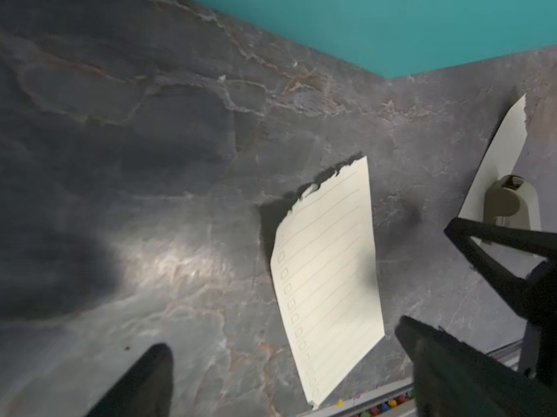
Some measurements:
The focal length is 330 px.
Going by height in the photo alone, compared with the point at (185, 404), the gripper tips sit higher.
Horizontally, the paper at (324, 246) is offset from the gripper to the right.
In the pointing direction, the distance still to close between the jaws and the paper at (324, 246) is 77 millimeters.
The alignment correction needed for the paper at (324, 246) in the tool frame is 21 millimeters to the right and 23 millimeters down.
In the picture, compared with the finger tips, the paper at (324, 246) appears higher.
